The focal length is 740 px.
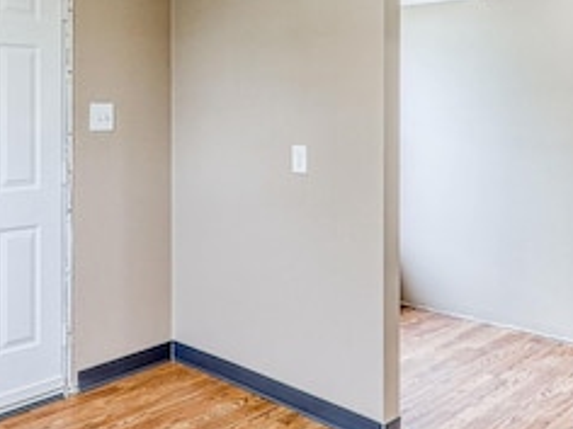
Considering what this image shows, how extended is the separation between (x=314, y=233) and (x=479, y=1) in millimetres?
2202

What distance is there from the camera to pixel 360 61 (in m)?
2.96

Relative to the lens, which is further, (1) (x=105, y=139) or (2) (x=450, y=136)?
(2) (x=450, y=136)

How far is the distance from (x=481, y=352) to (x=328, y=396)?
1.32 meters

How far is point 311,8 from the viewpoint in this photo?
10.1 feet

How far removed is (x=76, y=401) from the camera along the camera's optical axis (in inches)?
131

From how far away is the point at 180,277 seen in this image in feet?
12.3

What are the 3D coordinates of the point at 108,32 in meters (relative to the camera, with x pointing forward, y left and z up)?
(3.30, 0.84, 0.85)

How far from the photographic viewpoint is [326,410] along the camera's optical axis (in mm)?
3264

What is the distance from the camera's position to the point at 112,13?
10.8ft

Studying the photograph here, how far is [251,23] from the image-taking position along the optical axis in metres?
3.28

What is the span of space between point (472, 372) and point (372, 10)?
6.49ft

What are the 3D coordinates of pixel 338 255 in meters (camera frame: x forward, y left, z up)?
(3.14, -0.20, -0.16)

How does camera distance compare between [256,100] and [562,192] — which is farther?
[562,192]

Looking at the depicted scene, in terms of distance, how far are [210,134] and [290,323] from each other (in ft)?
3.12

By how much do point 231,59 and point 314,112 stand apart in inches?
21.0

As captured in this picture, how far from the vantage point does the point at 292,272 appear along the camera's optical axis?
3.31 metres

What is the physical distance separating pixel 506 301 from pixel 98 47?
2860 mm

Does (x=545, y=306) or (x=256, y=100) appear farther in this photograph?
(x=545, y=306)

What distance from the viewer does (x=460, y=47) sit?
4.68 m

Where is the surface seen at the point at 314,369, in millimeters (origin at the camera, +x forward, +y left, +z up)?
(3292, -96, -642)
